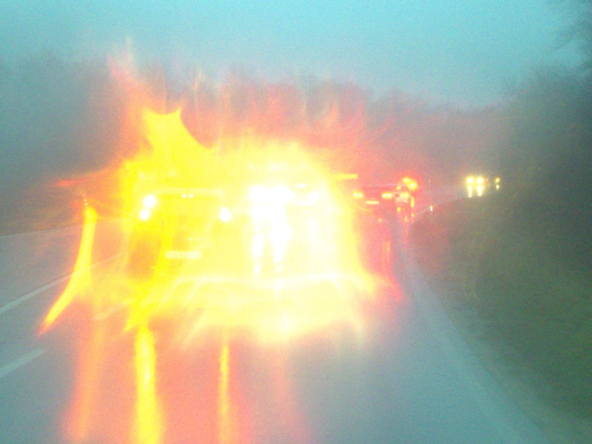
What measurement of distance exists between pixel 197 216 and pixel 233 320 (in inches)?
59.8

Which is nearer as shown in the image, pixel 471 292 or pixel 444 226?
pixel 471 292

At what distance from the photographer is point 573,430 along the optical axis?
10003 mm

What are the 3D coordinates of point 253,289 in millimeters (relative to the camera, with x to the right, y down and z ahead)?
(-598, 940, 21057)

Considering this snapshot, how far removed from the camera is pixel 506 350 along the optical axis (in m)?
15.1

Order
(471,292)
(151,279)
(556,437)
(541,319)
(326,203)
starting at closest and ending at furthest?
(556,437) → (541,319) → (151,279) → (471,292) → (326,203)

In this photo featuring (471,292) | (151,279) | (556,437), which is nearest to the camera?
(556,437)

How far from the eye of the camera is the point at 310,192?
72.5m

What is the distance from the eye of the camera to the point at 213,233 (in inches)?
826

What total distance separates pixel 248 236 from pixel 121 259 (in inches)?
70.6

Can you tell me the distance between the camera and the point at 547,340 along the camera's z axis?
15263 mm

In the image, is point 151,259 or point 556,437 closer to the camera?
point 556,437

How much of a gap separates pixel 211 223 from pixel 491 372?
8.33 m

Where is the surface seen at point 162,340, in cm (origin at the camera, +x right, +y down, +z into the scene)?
(-185, 163, 2095)

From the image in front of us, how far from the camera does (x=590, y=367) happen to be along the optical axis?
1292 centimetres

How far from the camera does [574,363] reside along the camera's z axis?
13.4 m

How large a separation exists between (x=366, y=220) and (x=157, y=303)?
36654 millimetres

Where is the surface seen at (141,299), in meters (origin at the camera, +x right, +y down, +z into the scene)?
(-2.13, 1.06, 20.86)

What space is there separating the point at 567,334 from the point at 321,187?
56905mm

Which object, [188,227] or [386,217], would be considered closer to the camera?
[188,227]

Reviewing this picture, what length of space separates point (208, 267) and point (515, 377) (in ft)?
29.1

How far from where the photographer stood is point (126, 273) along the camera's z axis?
68.1 feet

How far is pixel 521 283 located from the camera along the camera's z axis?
23102 millimetres
